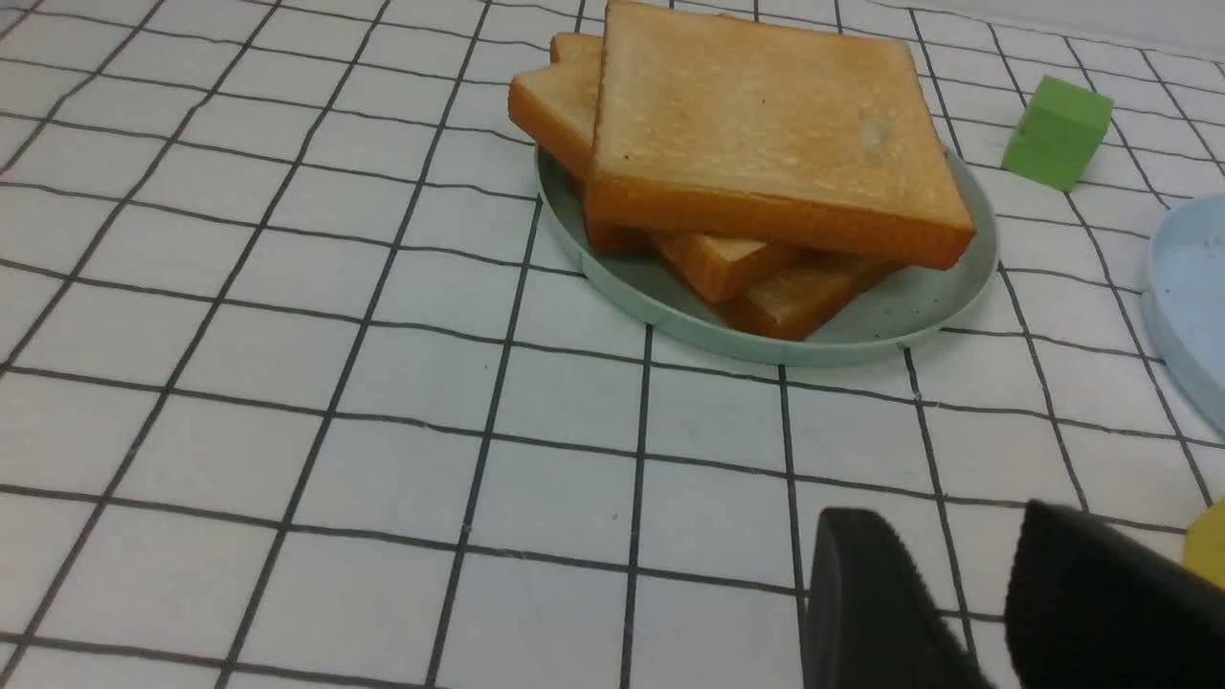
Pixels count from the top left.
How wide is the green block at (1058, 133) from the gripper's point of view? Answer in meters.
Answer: 0.036 meters.
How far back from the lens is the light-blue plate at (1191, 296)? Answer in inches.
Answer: 14.3 inches.
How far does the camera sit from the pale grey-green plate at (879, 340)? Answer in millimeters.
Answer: 301 millimeters.
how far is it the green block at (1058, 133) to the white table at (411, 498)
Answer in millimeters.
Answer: 329 millimeters.
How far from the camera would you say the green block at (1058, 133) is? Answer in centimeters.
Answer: 39.3 centimeters.
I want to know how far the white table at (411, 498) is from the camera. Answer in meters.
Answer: 0.247 meters.
